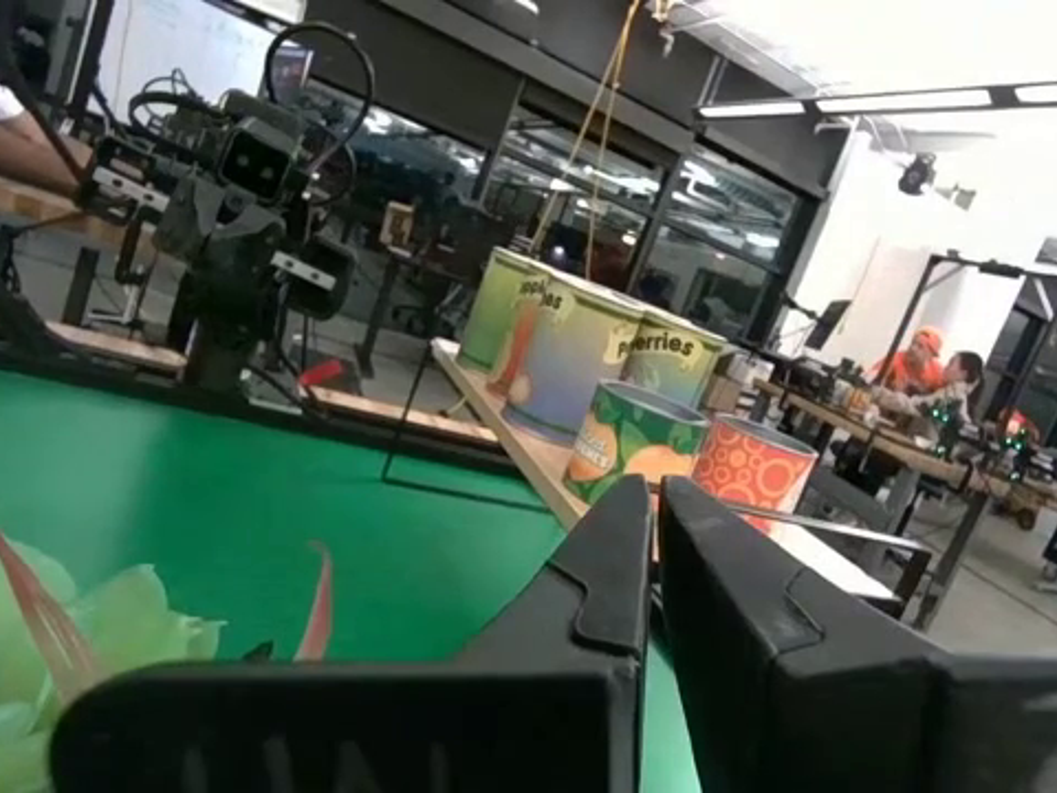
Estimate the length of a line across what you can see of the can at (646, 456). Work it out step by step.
Physical size ~ 5.7 cm
Edges: (580, 432), (689, 473)
Size in pixels = sqrt((689 - 580)**2 + (473 - 432)**2) = 116 px
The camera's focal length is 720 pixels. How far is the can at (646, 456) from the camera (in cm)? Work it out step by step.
Distance = focal length * physical size / size in pixels = 720 * 5.7 / 116 = 35.4 cm
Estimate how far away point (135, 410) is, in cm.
60.7
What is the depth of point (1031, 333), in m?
4.381
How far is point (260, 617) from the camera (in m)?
0.407
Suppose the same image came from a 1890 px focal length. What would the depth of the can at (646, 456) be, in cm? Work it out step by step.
Distance = focal length * physical size / size in pixels = 1890 * 5.7 / 116 = 92.9 cm
